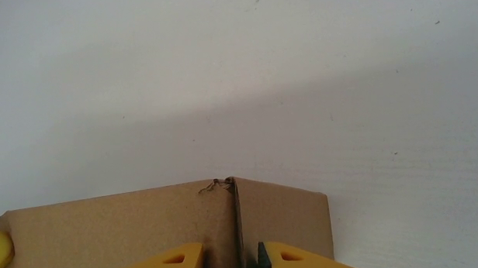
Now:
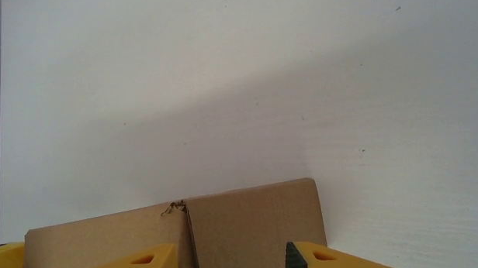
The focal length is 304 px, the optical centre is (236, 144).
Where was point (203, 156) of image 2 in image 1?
[213, 154]
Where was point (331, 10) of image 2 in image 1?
[368, 21]
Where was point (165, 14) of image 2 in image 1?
[187, 12]
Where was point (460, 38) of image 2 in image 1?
out of view
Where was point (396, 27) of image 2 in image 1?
[435, 40]
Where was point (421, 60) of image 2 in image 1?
[459, 72]
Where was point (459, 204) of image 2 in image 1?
out of view
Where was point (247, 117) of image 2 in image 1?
[269, 116]
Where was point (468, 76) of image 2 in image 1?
out of view
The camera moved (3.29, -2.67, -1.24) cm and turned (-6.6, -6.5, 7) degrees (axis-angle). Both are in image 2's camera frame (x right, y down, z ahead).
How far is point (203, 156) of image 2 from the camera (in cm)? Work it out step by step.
Match in image 1: (213, 154)
Lens distortion: small
Without the rotation = (213, 154) rotated by (6.6, 6.5, -7) degrees = (247, 120)
Shift in x = 247 - 203 = 44 px
Pixels from centre = 247 - 236 = 11 px
Depth = (focal length · move right - pixels from centre · move ahead) / shift = (304 · 3.29 - 11 · (-1.24)) / 44 = (1000.16 - (-13.64)) / 44 = 1013.8 / 44 = 23.0 cm
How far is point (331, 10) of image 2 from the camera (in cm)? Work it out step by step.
Match in image 1: (368, 21)
Lens distortion: small
Without the rotation = (368, 21) rotated by (6.6, 6.5, -7) degrees = (400, -50)
Shift in x = 400 - 331 = 69 px
Pixels from centre = 400 - 236 = 164 px
Depth = (focal length · move right - pixels from centre · move ahead) / shift = (304 · 3.29 - 164 · (-1.24)) / 69 = (1000.16 - (-203.36)) / 69 = 1203.52 / 69 = 17.4 cm
